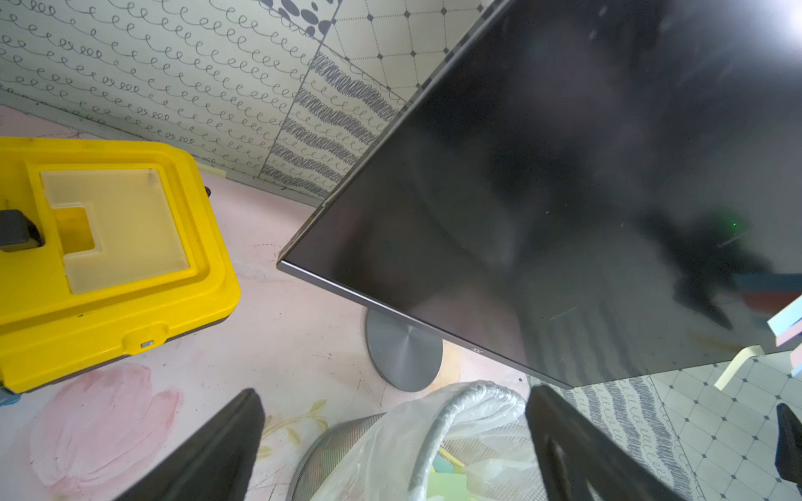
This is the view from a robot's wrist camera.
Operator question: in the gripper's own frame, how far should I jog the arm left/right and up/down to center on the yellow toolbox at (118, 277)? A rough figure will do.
left by 0.21 m, then down by 0.03 m

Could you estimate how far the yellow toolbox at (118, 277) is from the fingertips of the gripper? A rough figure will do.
0.24 m

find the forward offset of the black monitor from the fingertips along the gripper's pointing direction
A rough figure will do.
0.14 m

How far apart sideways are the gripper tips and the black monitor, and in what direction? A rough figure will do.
right by 0.12 m

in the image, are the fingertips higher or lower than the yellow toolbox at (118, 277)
lower

